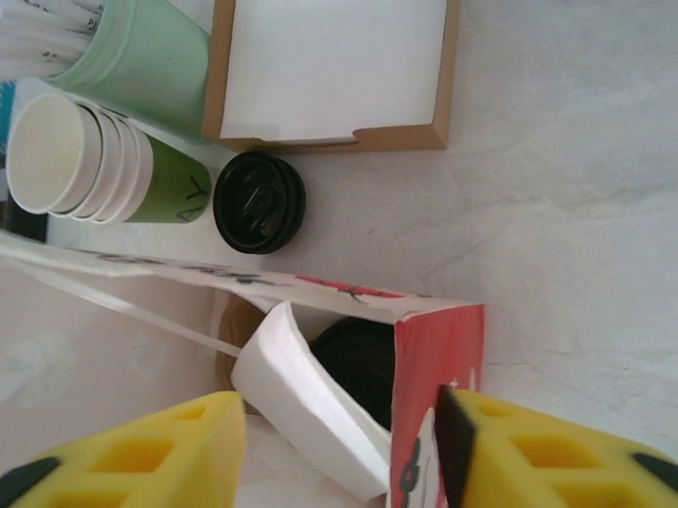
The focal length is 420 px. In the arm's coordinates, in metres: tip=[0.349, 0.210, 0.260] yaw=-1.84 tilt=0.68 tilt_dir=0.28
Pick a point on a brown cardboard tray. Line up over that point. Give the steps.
Brown cardboard tray: at (334, 74)
Spot straight below the gripper: (466, 332)
Offset right in the picture ≈ -0.086 m
Offset up in the picture ≈ 0.203 m
Picture right, in the arm's axes = (cos(yaw), sin(yaw)) = (cos(-1.84), sin(-1.84)) = (-0.266, -0.964)
Picture up, in the arm's axes = (-sin(yaw), cos(yaw)) = (0.964, -0.266)
Move = offset right × picture right + offset up × picture up = -0.086 × (-0.266, -0.964) + 0.203 × (0.964, -0.266) = (0.219, 0.029) m
Target = tip + move = (0.349, 0.210) + (0.219, 0.029) = (0.568, 0.239) m
Length of the move = √(0.219² + 0.029²) = 0.221 m
Already lined up (within 0.02 m)? 0.221 ≥ 0.02, so no
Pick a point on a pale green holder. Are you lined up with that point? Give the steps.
Pale green holder: at (138, 53)
Spot straight below the gripper: (466, 332)
Offset right in the picture ≈ -0.214 m
Offset up in the picture ≈ 0.212 m
Picture right, in the arm's axes = (cos(yaw), sin(yaw)) = (cos(-1.84), sin(-1.84)) = (-0.266, -0.964)
Picture up, in the arm's axes = (-sin(yaw), cos(yaw)) = (0.964, -0.266)
Move = offset right × picture right + offset up × picture up = -0.214 × (-0.266, -0.964) + 0.212 × (0.964, -0.266) = (0.261, 0.150) m
Target = tip + move = (0.349, 0.210) + (0.261, 0.150) = (0.610, 0.360) m
Length of the move = √(0.261² + 0.150²) = 0.301 m
Lined up (within 0.02 m)? 0.301 ≥ 0.02, so no
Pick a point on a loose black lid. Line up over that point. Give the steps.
Loose black lid: at (259, 201)
Spot straight below the gripper: (466, 332)
Offset right in the picture ≈ -0.174 m
Offset up in the picture ≈ 0.117 m
Picture right, in the arm's axes = (cos(yaw), sin(yaw)) = (cos(-1.84), sin(-1.84)) = (-0.266, -0.964)
Picture up, in the arm's axes = (-sin(yaw), cos(yaw)) = (0.964, -0.266)
Move = offset right × picture right + offset up × picture up = -0.174 × (-0.266, -0.964) + 0.117 × (0.964, -0.266) = (0.159, 0.137) m
Target = tip + move = (0.349, 0.210) + (0.159, 0.137) = (0.508, 0.347) m
Length of the move = √(0.159² + 0.137²) = 0.210 m
Already lined up (within 0.02 m)? 0.210 ≥ 0.02, so no
